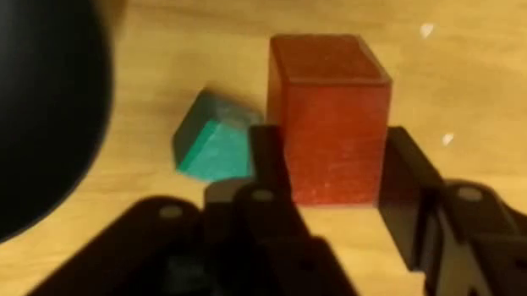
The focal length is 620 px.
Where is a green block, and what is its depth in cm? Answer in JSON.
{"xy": [210, 145], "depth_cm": 27.4}
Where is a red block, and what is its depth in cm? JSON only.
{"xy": [330, 83], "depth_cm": 15.5}
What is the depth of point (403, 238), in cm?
14.7
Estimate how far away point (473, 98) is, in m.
0.313
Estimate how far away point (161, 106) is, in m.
0.288
